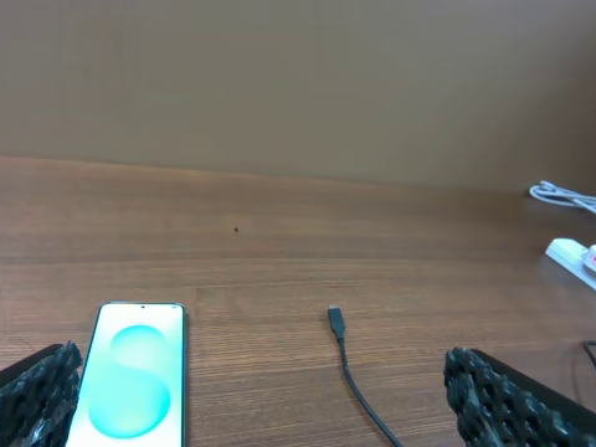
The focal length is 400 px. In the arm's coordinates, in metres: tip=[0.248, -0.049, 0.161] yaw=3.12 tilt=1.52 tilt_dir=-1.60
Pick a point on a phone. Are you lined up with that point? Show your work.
Phone: at (134, 391)
Spot straight below the gripper: below the image
Error right in the image: about -0.059 m
Error up in the image: about 0.113 m
Image right, in the arm's axes = (cos(yaw), sin(yaw)) = (cos(3.12), sin(3.12)) = (-1.000, 0.022)
Image up, in the arm's axes = (-sin(yaw), cos(yaw)) = (-0.022, -1.000)
Move = error right * image right + error up * image up = -0.059 * (-1.000, 0.022) + 0.113 * (-0.022, -1.000) = (0.057, -0.114) m
Goal = tip + move = (0.248, -0.049) + (0.057, -0.114) = (0.305, -0.163) m
Length of the move = sqrt(0.057^2 + (-0.114)^2) = 0.127 m
Lined up (within 0.02 m)? 0.127 >= 0.02, so no
